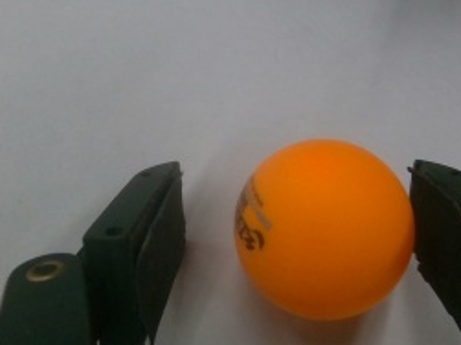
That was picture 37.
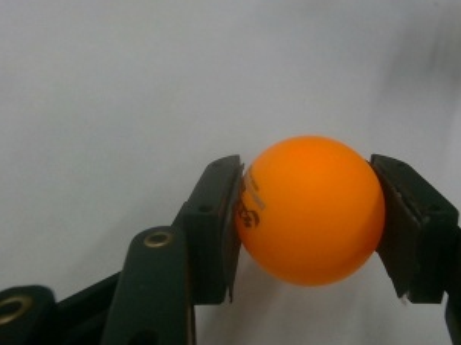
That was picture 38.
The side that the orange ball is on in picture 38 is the right.
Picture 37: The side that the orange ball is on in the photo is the right.
